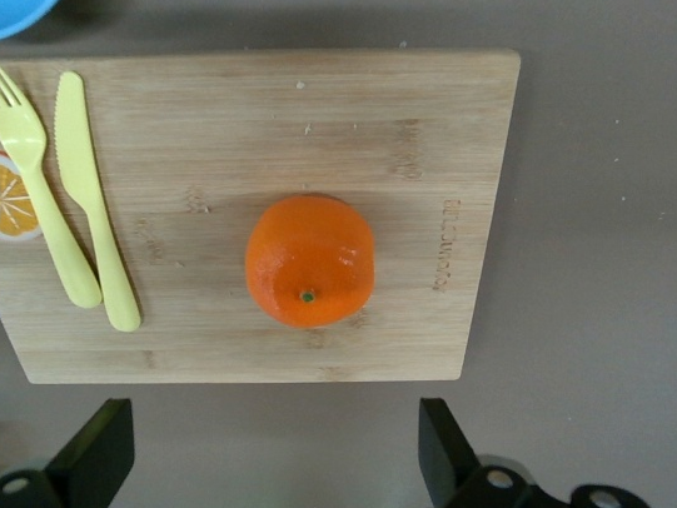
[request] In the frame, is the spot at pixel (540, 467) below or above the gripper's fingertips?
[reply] below
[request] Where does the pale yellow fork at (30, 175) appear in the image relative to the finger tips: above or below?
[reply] above
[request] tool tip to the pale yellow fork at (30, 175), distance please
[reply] 204 millimetres
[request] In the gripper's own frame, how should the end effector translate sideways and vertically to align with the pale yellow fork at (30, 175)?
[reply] 147 millimetres to the left; 81 millimetres up
